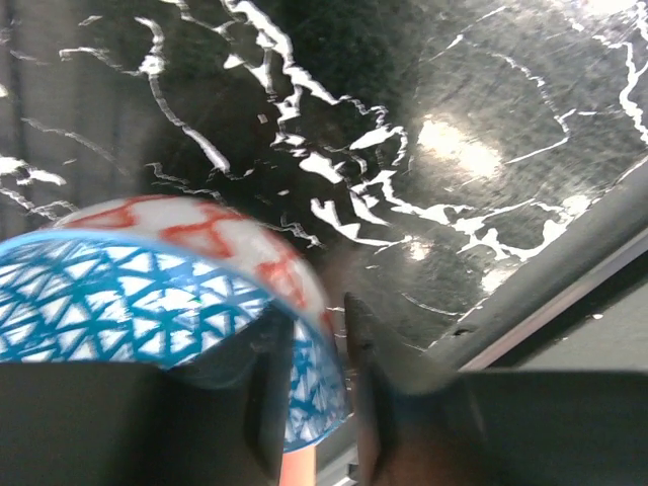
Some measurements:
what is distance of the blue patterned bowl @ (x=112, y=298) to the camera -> It's 15.6 centimeters away.
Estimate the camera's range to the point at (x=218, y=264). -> 9.9 centimeters.
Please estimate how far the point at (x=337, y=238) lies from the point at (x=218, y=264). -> Roughly 6.4 centimeters.
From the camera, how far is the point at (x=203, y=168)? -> It's roughly 14.0 centimeters from the lens.
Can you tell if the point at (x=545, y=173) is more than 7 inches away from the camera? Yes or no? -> no
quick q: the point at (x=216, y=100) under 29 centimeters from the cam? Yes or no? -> yes
